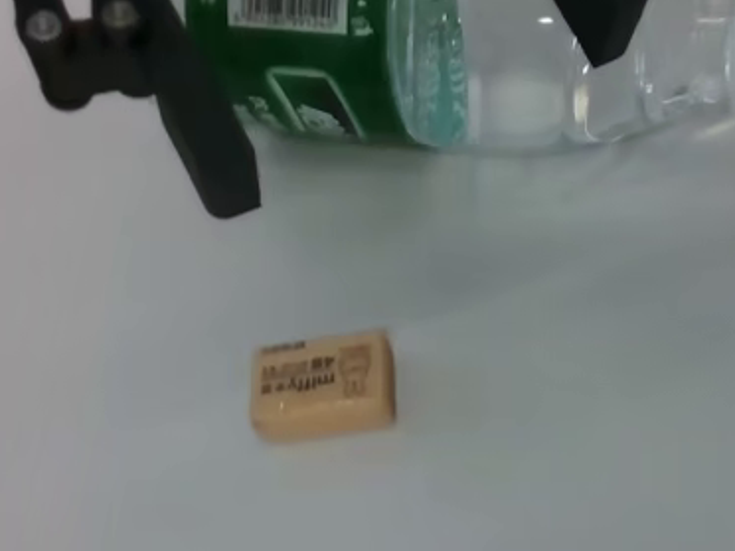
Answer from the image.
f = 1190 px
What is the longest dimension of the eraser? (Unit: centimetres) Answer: 3.4
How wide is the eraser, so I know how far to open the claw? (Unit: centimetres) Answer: 2.3
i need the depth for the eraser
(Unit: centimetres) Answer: 27.6
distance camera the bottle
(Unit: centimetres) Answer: 28.7
